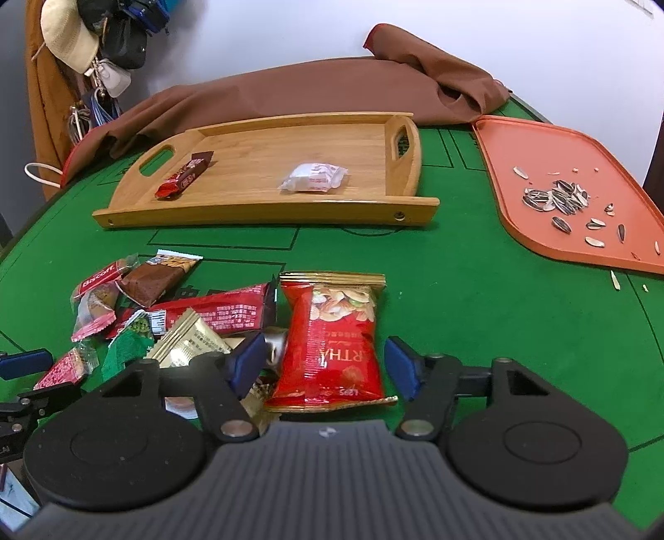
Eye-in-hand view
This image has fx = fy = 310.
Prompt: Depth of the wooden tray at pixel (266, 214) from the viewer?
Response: Roughly 263 millimetres from the viewpoint.

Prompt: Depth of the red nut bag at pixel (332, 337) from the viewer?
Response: Roughly 146 millimetres from the viewpoint.

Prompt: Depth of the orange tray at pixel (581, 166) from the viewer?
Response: Roughly 311 millimetres from the viewpoint.

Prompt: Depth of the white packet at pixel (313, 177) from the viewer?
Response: Roughly 274 millimetres from the viewpoint.

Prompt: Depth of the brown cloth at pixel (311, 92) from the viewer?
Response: Roughly 463 millimetres from the viewpoint.

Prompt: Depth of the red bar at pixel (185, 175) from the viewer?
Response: Roughly 330 millimetres from the viewpoint.

